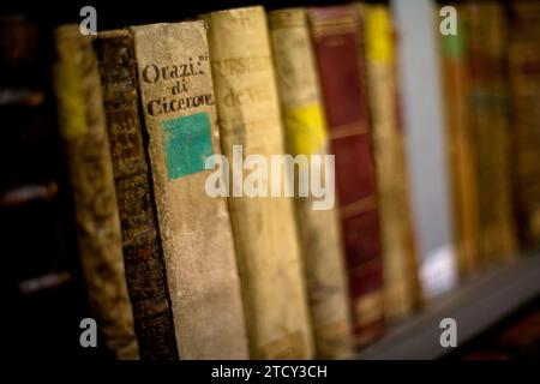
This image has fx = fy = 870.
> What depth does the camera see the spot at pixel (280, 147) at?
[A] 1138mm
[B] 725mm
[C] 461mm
C
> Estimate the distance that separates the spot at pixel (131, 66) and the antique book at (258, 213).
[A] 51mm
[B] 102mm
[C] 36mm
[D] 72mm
B
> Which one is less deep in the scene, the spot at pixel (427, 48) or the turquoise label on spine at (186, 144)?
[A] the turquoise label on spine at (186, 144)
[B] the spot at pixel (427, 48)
A
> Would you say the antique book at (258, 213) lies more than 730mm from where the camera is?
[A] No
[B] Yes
A
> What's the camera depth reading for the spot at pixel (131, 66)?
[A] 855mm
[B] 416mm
B
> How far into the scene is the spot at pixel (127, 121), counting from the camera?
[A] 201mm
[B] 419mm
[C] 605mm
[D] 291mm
B
